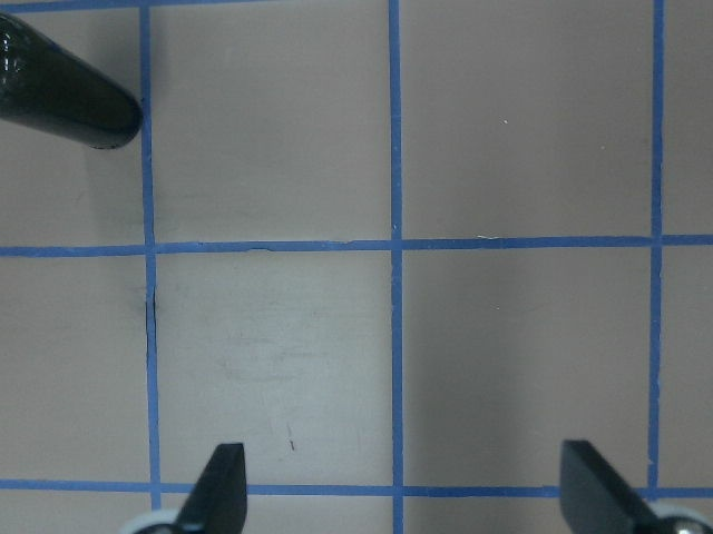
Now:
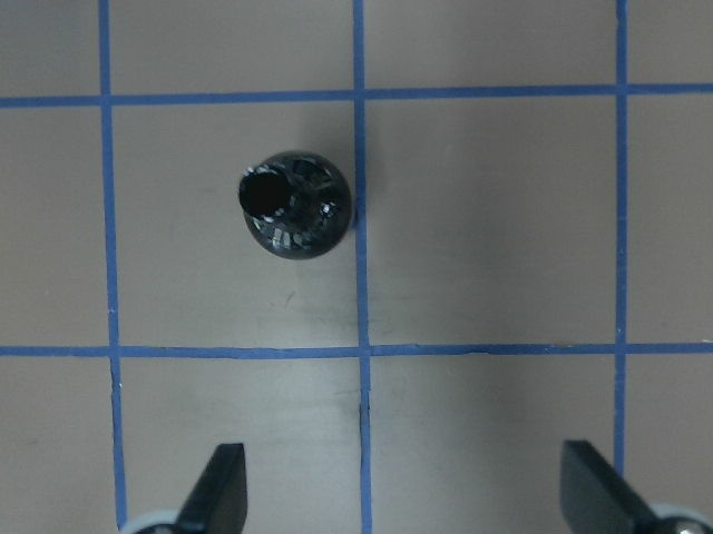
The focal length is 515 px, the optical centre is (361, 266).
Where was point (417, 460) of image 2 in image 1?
[201, 356]
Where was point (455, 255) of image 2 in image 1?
[235, 154]
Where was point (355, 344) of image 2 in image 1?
[142, 242]
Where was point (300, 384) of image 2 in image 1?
[89, 281]
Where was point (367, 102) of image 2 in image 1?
[151, 8]
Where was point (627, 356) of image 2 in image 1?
[404, 252]
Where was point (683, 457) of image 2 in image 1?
[462, 354]
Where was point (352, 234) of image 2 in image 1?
[138, 135]
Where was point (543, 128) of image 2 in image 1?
[317, 30]
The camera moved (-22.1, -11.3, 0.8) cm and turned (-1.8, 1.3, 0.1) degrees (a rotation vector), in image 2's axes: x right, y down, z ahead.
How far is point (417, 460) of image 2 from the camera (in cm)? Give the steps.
In image 1: (201, 356)
Lens distortion: small
With the camera's turn undone = (201, 356) rotated by (1.8, -1.3, -0.1) degrees = (189, 340)
Parallax in x = 189 − 417 = -228 px
Pixels from centre = 189 − 361 = -172 px
Depth = (focal length × move right − pixels from centre × move ahead) ÷ parallax = (515 × (-22.1) − (-172) × 0.8) ÷ (-228) = (-11381.5 − (-137.6)) ÷ (-228) = -11243.9 ÷ (-228) = 49.3 cm
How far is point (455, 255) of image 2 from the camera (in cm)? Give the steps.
In image 1: (235, 154)
Lens distortion: small
With the camera's turn undone = (235, 154) rotated by (1.8, -1.3, -0.1) degrees = (221, 136)
Parallax in x = 221 − 455 = -234 px
Pixels from centre = 221 − 361 = -140 px
Depth = (focal length × move right − pixels from centre × move ahead) ÷ parallax = (515 × (-22.1) − (-140) × 0.8) ÷ (-234) = (-11381.5 − (-112)) ÷ (-234) = -11269.5 ÷ (-234) = 48.2 cm
